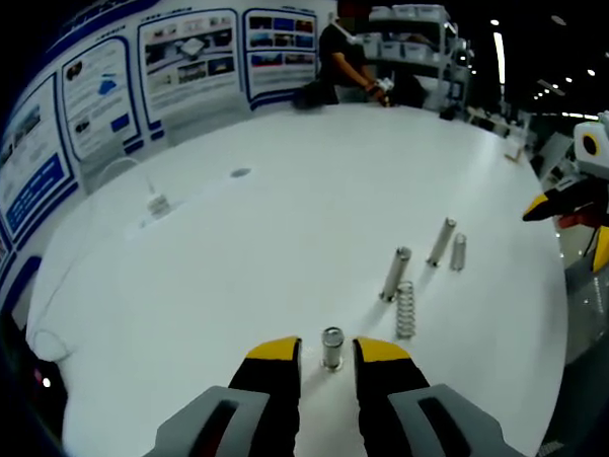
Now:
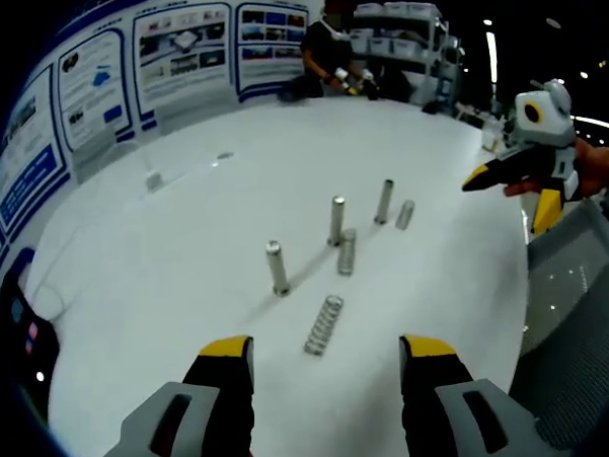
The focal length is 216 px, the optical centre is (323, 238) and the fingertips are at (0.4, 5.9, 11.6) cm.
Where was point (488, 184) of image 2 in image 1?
[546, 215]
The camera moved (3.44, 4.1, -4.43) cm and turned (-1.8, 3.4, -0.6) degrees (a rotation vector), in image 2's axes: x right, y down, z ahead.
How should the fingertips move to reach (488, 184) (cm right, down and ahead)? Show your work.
In image 1: (546, 215)
Lens distortion: too large to triangulate
Depth by eye ≈ 21.3 cm
Right of the camera ≈ 21.6 cm
Down from the camera ≈ -7.0 cm
From the fingertips = (right, down, depth) − fingertips = (21.6, -7.0, 21.3) − (0.4, 5.9, 11.6) = (21.2, -12.9, 9.7) cm
If I closed now, would that point be between the fingertips? no
